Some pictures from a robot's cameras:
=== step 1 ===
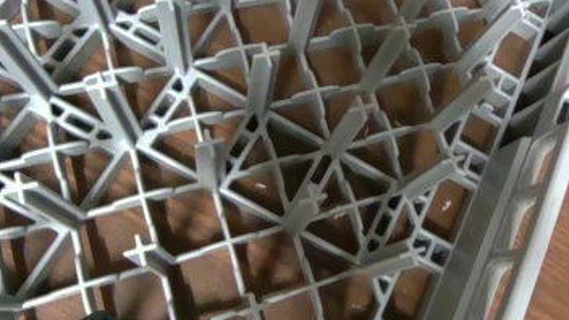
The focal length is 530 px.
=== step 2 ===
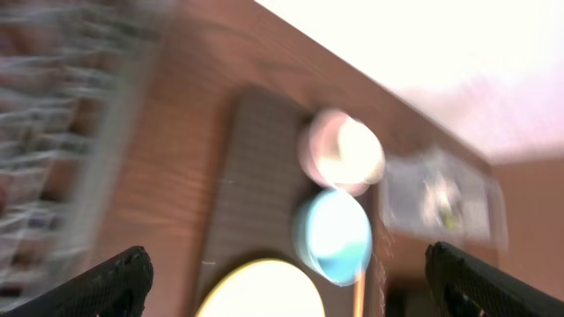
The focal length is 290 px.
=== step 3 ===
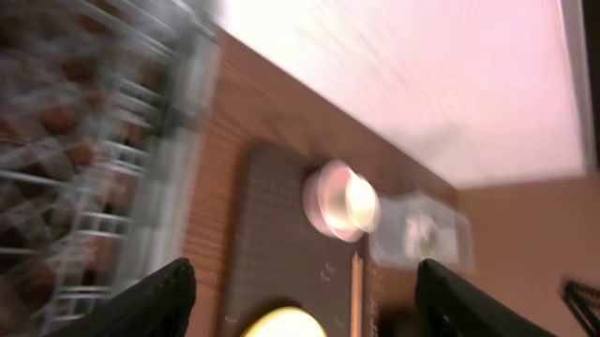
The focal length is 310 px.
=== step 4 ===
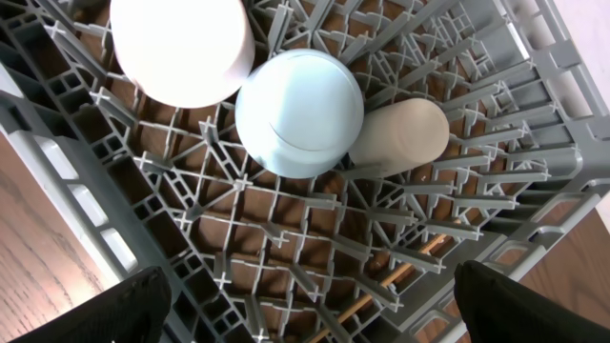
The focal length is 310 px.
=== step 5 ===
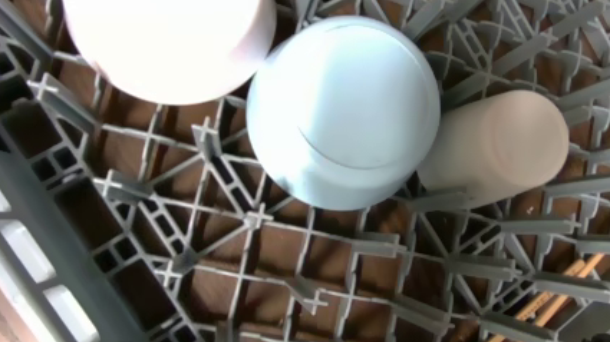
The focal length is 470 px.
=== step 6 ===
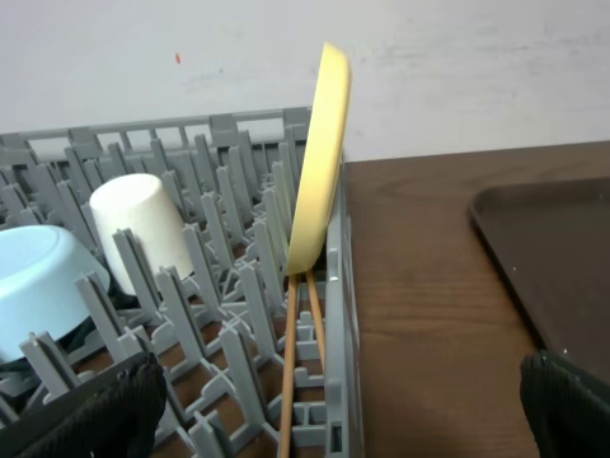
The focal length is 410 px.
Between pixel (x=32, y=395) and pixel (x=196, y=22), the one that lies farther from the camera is pixel (x=196, y=22).
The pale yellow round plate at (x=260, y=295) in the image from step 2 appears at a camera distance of 34 cm.
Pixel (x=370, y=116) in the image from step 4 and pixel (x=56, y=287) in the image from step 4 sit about 33 cm from each other.
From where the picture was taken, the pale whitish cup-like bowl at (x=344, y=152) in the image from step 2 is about 37 cm away.
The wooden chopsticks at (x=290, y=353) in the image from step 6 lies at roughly 28 cm from the camera.
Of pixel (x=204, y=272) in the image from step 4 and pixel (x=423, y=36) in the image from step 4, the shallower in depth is pixel (x=204, y=272) in the image from step 4.
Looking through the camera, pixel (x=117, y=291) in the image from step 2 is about 8 cm away.
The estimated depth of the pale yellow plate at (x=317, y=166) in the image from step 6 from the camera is 25 cm.
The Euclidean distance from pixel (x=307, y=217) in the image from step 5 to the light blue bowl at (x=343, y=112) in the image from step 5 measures 10 cm.
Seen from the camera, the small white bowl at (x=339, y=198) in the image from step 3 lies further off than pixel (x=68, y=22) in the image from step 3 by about 16 cm.
